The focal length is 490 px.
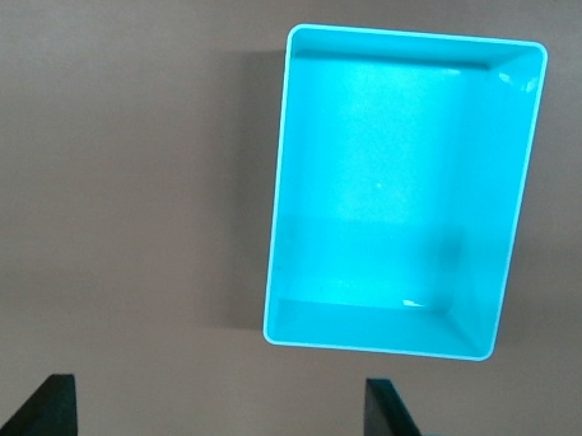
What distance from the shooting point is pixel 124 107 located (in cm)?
56.0

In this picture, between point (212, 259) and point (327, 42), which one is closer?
point (327, 42)

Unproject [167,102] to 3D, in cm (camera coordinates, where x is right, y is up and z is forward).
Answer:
(-14.3, 13.5, 56.1)

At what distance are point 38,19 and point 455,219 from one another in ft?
1.76

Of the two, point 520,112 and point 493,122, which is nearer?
point 520,112

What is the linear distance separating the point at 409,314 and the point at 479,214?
5.68 inches

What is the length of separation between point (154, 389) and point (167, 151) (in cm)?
31.1

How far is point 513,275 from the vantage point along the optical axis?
62.0 cm

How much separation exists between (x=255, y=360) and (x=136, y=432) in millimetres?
192

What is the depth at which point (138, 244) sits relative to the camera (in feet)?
1.95

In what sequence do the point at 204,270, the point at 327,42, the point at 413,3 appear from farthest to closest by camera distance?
the point at 204,270 > the point at 413,3 > the point at 327,42

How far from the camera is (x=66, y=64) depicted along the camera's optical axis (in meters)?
0.55

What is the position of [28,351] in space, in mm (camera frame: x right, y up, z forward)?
(-341, -174, 618)

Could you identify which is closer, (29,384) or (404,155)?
(404,155)

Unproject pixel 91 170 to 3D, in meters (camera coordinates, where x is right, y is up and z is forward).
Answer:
(-0.239, 0.056, 0.573)

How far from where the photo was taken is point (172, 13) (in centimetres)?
54.0

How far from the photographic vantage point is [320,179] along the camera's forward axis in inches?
23.05

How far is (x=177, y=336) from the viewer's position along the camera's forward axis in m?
0.62

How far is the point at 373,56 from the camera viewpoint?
0.55m

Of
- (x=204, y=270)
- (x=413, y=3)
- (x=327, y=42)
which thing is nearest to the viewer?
(x=327, y=42)

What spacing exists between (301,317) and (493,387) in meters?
0.28

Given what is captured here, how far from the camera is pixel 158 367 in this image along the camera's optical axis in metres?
0.63

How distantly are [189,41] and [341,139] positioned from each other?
0.680ft
